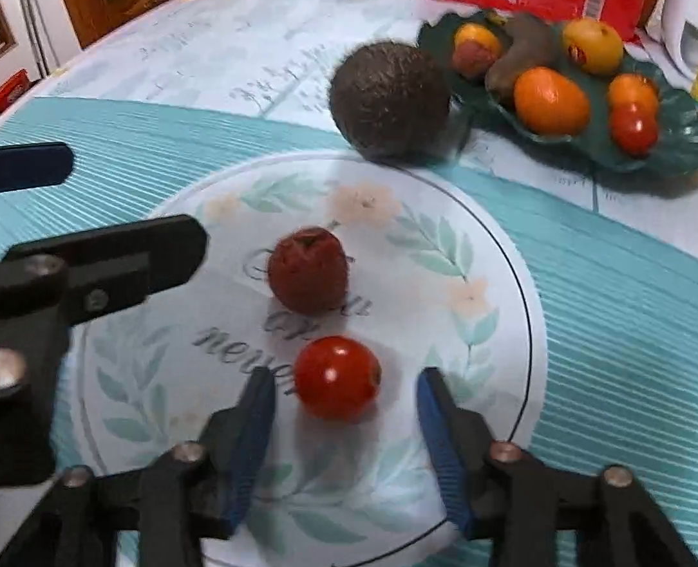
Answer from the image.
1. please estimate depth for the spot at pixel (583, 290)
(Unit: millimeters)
150 millimeters
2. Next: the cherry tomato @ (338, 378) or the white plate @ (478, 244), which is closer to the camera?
the cherry tomato
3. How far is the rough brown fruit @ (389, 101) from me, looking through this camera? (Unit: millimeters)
162 millimeters
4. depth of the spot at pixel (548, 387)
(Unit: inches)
5.1 inches
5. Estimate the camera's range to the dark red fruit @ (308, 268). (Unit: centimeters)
13.7 centimeters
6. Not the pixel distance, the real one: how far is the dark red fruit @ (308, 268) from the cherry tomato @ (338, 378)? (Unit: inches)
1.6 inches
